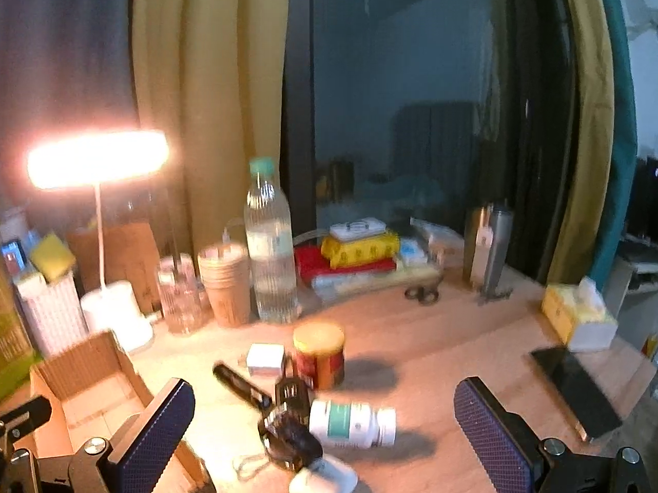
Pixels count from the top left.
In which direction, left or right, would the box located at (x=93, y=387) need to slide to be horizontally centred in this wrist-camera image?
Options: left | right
right
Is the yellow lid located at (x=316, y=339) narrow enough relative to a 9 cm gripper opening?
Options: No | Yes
Yes
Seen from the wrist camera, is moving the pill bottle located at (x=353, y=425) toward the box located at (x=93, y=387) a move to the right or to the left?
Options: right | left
left
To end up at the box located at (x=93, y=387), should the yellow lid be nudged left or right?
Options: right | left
left
